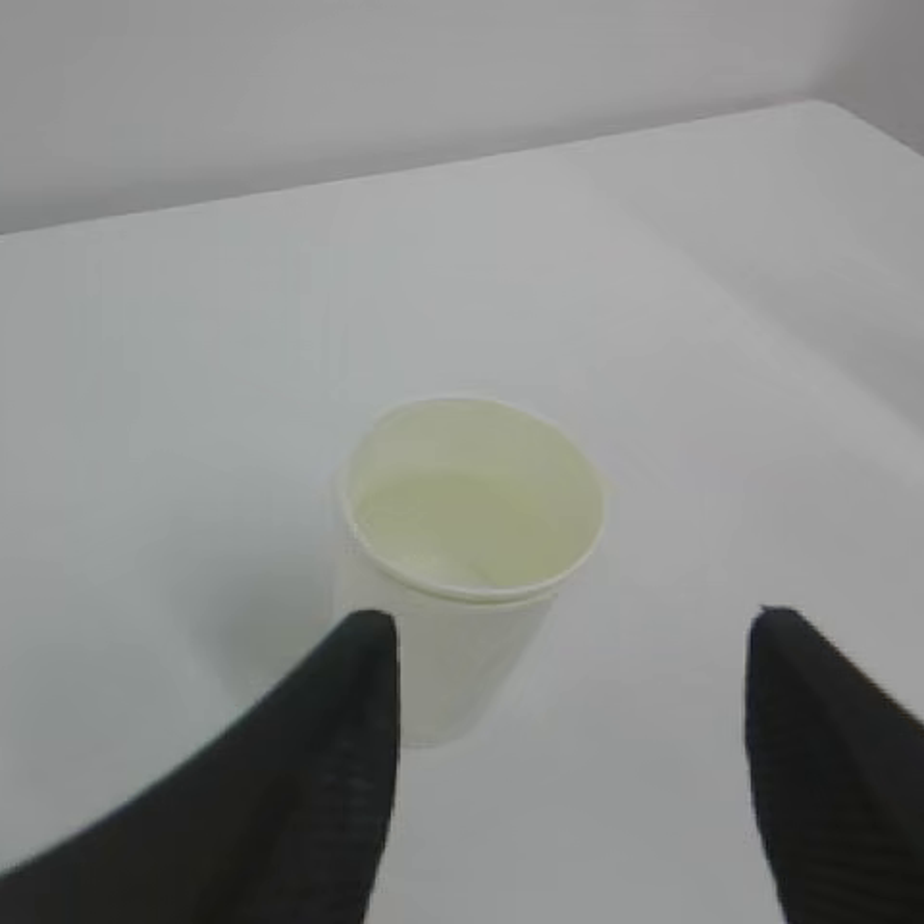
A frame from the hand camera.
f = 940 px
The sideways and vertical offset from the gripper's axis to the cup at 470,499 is 30 mm left and 51 mm down.
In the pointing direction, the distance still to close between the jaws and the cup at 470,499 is 162 mm.
